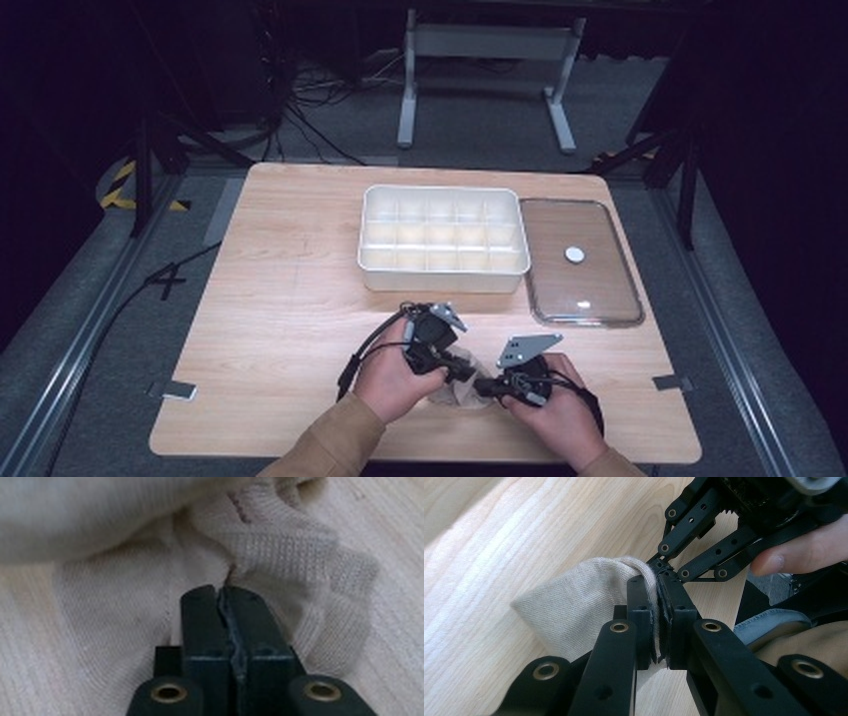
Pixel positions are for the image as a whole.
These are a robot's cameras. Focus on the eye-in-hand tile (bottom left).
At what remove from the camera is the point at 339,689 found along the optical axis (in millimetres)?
64

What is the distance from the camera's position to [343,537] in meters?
0.13

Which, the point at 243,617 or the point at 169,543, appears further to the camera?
the point at 169,543

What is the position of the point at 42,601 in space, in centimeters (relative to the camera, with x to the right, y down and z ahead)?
(-5.0, 0.1, 12.5)

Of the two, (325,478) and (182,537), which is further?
(325,478)

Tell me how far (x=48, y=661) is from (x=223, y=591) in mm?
58

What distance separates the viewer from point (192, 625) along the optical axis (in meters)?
0.08

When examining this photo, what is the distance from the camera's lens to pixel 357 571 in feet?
0.39

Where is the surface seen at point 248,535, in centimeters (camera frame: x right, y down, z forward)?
(0.8, -1.4, 10.0)

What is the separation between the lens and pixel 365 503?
0.13m

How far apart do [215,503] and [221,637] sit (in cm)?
3.9

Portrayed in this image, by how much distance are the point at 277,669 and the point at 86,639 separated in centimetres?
5.5

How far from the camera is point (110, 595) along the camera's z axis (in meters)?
0.10

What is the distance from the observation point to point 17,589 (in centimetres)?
12.8

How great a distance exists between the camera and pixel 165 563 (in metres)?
0.11

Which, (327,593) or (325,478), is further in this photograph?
(325,478)
